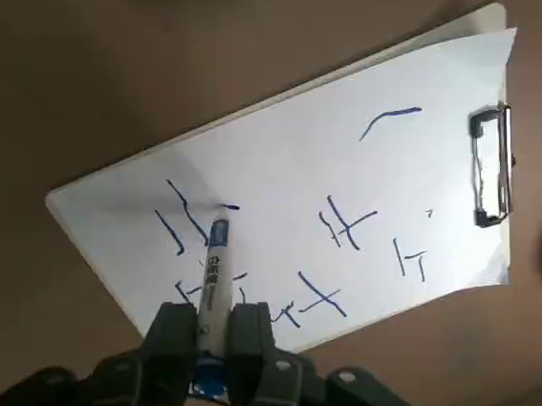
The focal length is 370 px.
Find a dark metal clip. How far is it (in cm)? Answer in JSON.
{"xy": [493, 164], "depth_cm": 26.7}
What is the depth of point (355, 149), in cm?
24.8
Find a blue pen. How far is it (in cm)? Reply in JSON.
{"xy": [215, 283], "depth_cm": 15.5}
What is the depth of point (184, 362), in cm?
10.9
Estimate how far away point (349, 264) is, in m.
0.29
